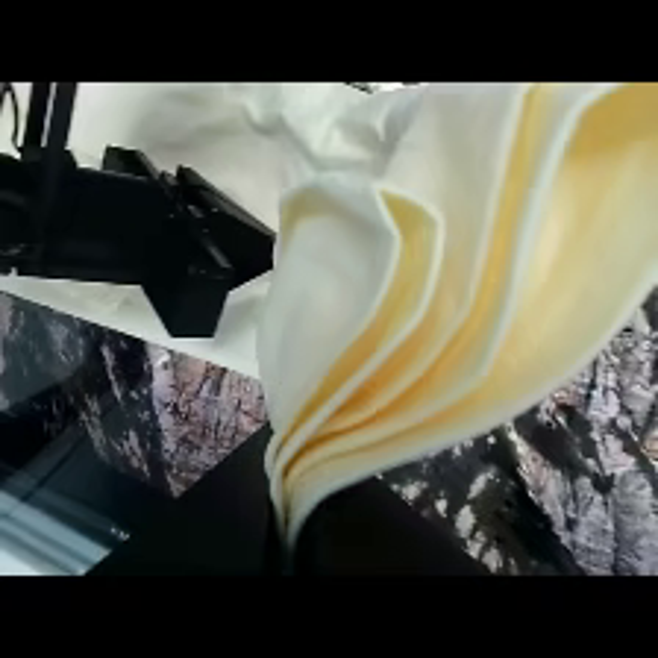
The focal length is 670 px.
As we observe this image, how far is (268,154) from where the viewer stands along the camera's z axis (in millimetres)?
441

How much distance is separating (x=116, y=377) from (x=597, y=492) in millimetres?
353

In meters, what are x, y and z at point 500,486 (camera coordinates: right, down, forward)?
(0.138, 0.077, 0.431)

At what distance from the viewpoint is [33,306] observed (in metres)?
0.552

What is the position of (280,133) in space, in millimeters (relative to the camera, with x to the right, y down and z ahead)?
(-3, -150, 434)

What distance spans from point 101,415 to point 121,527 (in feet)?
0.309

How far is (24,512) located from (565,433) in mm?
448

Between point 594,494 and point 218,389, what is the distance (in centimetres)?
26.0

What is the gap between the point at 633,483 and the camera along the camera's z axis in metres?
0.401

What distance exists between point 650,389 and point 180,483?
33.3 cm

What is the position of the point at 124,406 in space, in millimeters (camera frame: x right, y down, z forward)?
(-128, 33, 535)

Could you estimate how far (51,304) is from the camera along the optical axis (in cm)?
53.7

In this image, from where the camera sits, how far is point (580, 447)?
0.408 meters

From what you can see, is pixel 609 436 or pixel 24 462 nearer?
pixel 609 436

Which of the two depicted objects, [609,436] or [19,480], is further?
[19,480]

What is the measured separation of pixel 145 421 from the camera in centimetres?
53.0

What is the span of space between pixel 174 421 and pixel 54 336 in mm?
127

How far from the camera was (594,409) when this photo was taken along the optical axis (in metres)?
0.401

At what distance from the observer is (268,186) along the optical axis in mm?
444

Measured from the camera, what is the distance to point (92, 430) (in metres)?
0.552

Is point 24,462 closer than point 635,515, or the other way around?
point 635,515
